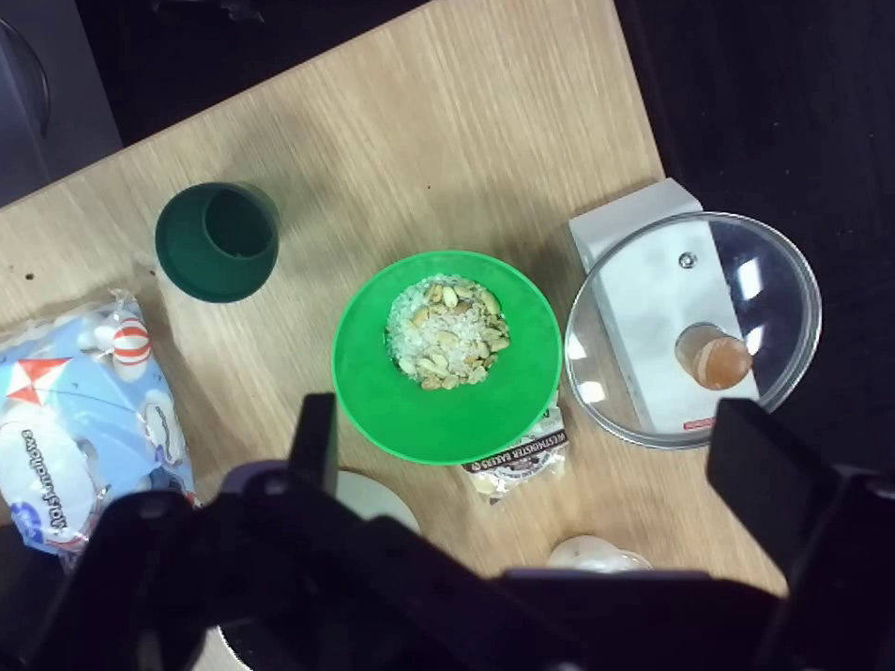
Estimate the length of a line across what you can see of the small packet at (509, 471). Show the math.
Actual size ≈ 8.5 cm
Opposite edges: (480, 493), (564, 431)
Size in pixels = √((564 − 480)² + (493 − 431)²) = 104 px
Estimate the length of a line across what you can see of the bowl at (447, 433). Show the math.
Actual size ≈ 16.1 cm
Opposite edges: (331, 358), (562, 358)
Size in pixels = 562 − 331 = 231 px
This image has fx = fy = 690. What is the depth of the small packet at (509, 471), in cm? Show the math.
Distance = focal length × actual size ÷ size in pixels = 690 × 8.5 ÷ 104 = 56.4 cm
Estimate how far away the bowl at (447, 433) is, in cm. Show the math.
Distance = focal length × actual size ÷ size in pixels = 690 × 16.1 ÷ 231 = 48.1 cm
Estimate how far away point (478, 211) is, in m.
0.51
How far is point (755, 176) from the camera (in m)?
1.37
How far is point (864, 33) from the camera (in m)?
1.29
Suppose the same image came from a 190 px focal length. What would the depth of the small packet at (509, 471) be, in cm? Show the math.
Distance = focal length × actual size ÷ size in pixels = 190 × 8.5 ÷ 104 = 15.5 cm
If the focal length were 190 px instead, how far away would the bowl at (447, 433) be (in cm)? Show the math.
Distance = focal length × actual size ÷ size in pixels = 190 × 16.1 ÷ 231 = 13.2 cm
